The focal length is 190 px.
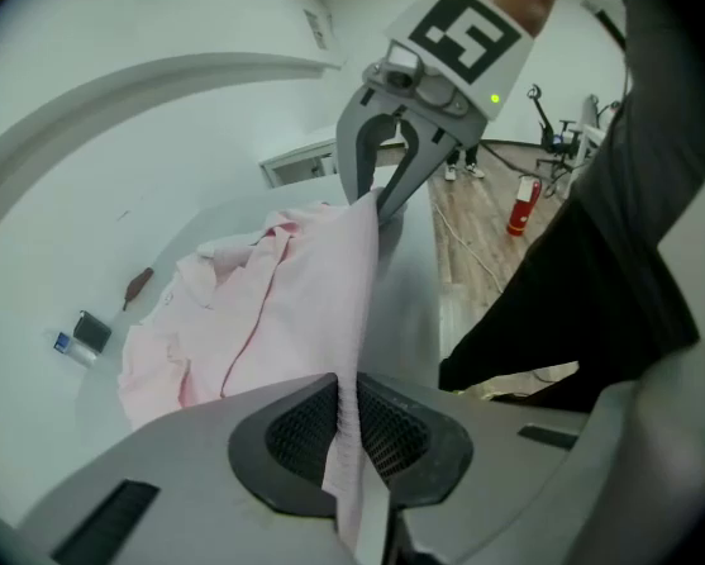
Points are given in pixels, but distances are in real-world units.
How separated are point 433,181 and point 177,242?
2024 mm

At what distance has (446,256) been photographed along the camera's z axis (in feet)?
3.67

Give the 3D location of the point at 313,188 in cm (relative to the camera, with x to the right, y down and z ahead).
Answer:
(-11.0, -27.2, 50.7)

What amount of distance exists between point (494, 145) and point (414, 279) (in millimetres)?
3643

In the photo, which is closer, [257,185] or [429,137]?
[429,137]

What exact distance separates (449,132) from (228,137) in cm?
121.5

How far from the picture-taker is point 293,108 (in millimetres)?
1242

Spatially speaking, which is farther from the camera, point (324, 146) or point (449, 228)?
point (449, 228)

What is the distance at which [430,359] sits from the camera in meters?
0.18

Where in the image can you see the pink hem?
(347, 430)

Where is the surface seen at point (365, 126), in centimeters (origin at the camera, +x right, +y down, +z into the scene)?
(1.2, -12.9, 13.2)

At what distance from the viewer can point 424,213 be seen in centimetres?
32.3

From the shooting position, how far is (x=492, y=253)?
104.6 centimetres

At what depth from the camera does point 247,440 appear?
4.0 centimetres

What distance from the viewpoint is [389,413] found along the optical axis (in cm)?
7.3

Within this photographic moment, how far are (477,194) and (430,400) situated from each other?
76.04 inches

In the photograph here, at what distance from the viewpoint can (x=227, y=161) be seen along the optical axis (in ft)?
2.66

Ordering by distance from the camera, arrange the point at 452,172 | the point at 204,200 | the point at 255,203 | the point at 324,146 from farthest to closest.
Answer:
the point at 452,172
the point at 324,146
the point at 204,200
the point at 255,203
